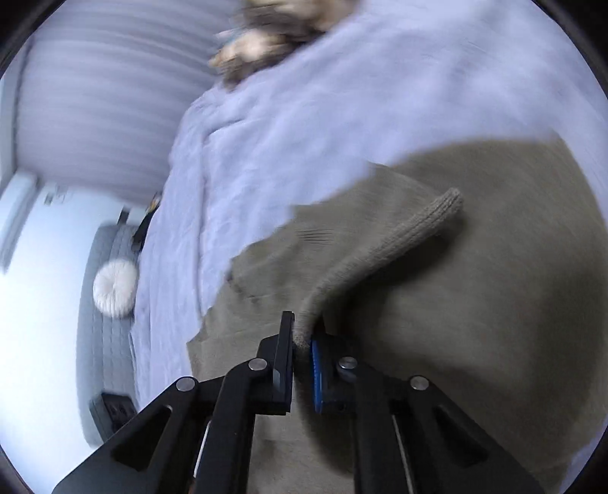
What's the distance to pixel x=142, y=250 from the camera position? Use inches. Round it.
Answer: Its depth is about 52 in.
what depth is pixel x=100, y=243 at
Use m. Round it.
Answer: 1.31 m, roughly.
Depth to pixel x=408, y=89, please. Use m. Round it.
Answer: 0.13 m from the camera.
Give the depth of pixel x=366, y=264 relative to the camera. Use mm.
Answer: Somewhere near 107 mm.
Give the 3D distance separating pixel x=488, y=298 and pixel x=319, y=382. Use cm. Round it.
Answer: Close to 9 cm.
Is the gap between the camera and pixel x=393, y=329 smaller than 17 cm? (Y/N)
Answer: Y
